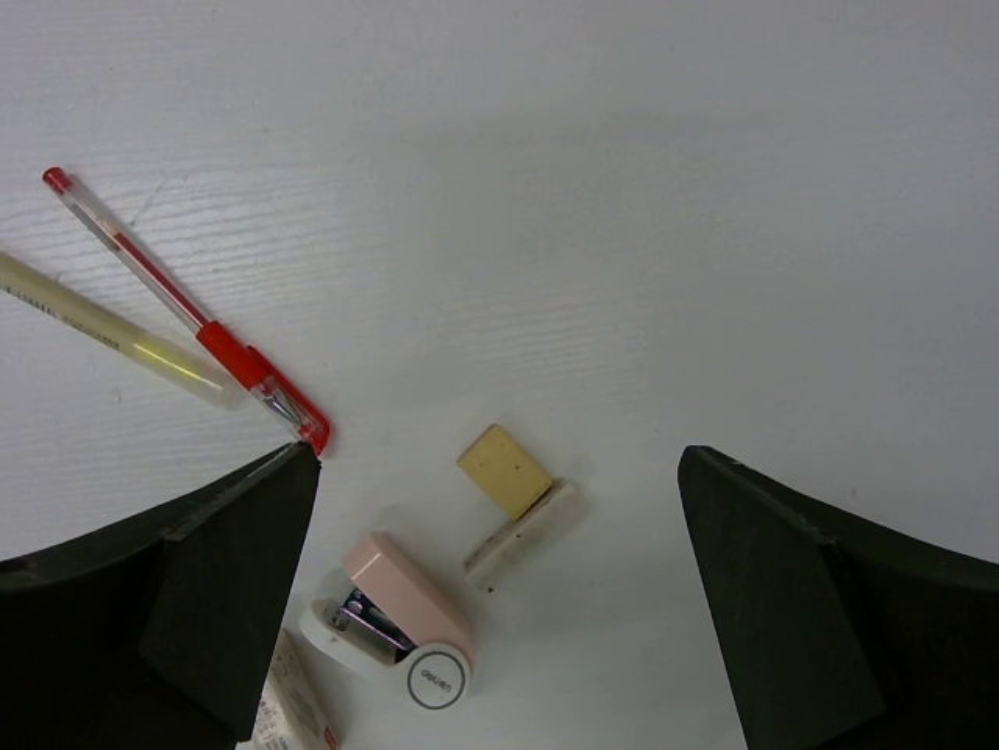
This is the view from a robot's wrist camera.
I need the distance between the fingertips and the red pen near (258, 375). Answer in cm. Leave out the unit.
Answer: 12.5
